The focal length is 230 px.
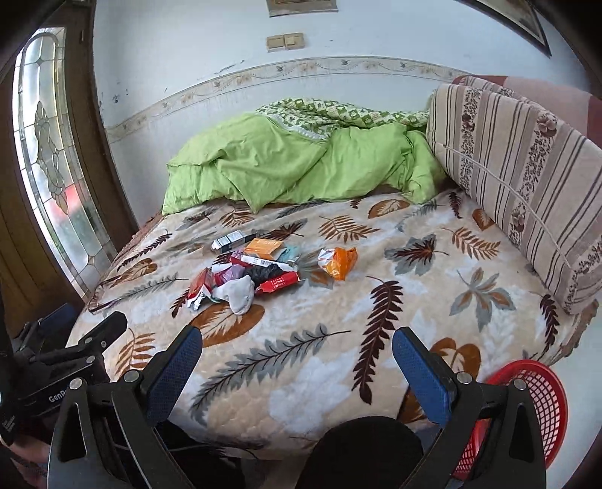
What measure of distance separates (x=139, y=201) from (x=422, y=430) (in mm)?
1520

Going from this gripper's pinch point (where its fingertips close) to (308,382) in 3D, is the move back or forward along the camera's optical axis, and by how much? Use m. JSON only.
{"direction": "forward", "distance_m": 0.152}

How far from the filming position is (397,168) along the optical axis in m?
0.725

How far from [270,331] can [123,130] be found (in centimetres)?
134.3

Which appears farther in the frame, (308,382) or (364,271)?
(364,271)

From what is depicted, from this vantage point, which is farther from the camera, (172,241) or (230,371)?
(172,241)

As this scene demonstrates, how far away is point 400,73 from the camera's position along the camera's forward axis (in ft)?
2.468

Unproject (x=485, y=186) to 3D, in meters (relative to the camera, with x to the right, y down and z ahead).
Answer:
(0.535, -0.207, 0.470)

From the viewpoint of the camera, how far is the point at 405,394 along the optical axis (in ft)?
0.801

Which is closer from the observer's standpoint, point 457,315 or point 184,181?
point 457,315

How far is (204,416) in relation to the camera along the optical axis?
0.849 ft

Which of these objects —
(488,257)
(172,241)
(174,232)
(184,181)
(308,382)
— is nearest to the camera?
(308,382)

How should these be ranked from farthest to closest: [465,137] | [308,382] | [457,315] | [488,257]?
[465,137]
[488,257]
[457,315]
[308,382]

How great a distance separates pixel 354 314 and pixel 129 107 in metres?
1.420

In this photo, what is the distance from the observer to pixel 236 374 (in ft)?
0.977

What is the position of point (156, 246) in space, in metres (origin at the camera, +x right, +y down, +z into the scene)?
(-0.469, -0.044, 0.669)

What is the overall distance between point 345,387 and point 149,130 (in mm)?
1349

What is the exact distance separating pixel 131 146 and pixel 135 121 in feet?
0.473

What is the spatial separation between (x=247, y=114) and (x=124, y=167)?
800 millimetres

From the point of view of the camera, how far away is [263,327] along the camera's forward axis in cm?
36.6

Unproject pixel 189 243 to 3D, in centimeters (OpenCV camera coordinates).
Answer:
(-32.6, -5.0, 64.7)

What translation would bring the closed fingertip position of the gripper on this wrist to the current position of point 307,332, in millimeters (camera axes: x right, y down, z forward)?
(15, 76, 217)

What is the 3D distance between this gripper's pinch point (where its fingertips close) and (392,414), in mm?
231

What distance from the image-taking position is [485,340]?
0.257 metres

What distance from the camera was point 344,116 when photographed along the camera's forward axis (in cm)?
78.2

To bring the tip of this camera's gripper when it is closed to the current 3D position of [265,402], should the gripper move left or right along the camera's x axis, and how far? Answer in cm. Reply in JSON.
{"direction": "left", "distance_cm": 4.4}

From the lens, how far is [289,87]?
82.7 cm
